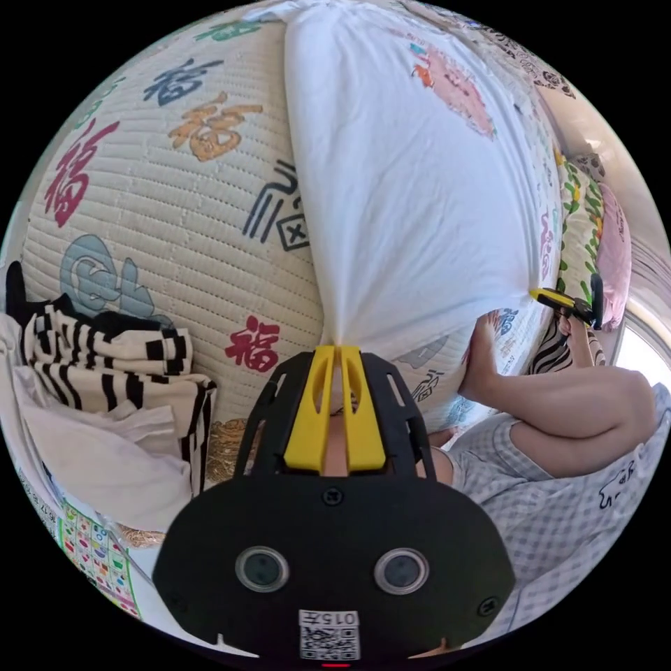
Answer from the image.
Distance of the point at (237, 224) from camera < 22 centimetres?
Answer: yes
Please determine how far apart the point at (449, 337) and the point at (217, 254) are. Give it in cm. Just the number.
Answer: 30.9
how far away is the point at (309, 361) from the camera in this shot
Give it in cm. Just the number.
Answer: 10.6
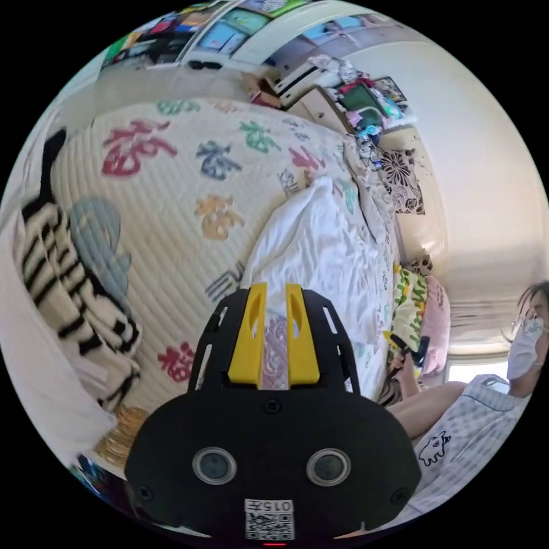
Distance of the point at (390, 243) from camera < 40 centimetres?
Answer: no
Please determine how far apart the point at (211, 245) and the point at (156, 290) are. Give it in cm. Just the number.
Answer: 8.8
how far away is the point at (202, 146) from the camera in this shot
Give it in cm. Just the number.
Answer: 18.7
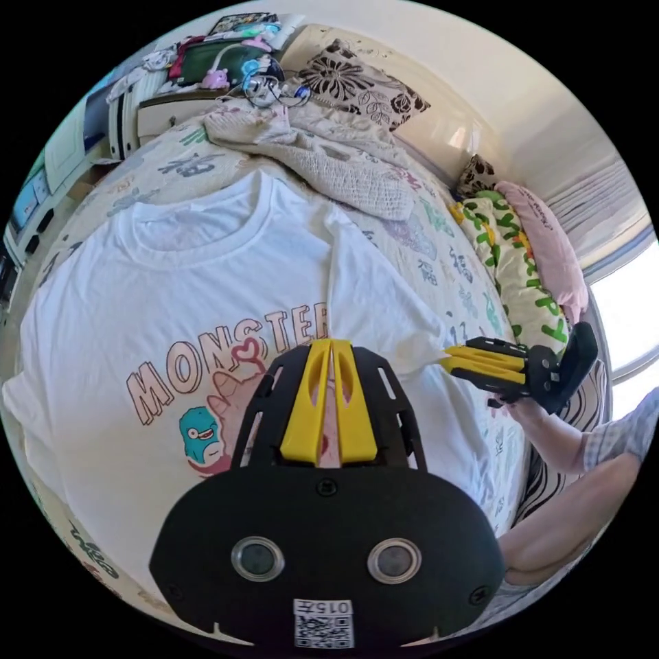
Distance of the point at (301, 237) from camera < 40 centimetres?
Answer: yes
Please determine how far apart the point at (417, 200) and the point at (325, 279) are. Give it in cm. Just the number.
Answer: 50.6
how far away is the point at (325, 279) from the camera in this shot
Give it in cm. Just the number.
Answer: 21.5
